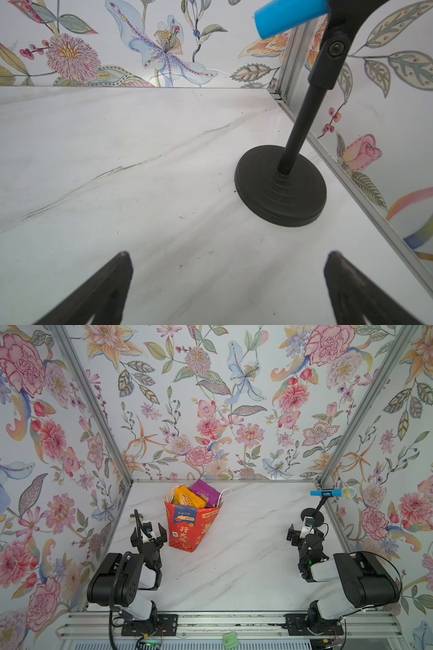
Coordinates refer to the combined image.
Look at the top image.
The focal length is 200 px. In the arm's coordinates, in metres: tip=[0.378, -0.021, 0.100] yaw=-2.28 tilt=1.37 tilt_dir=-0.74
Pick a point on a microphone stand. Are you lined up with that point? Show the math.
Microphone stand: pixel (282, 184)
Where the gripper would land, going straight down: (215, 322)
Error right in the picture ≈ 0.072 m
Error up in the picture ≈ 0.121 m
Picture right, in the arm's axes = (cos(yaw), sin(yaw)) = (cos(-2.28), sin(-2.28)) = (-0.651, -0.759)
Picture up, in the arm's axes = (-sin(yaw), cos(yaw)) = (0.759, -0.651)
Move = error right × picture right + error up × picture up = 0.072 × (-0.651, -0.759) + 0.121 × (0.759, -0.651) = (0.045, -0.133) m
Target = tip + move = (0.378, -0.021) + (0.045, -0.133) = (0.423, -0.154) m
Distance to move = √(0.045² + (-0.133)²) = 0.140 m
Lined up (within 0.02 m)? 0.140 ≥ 0.02, so no
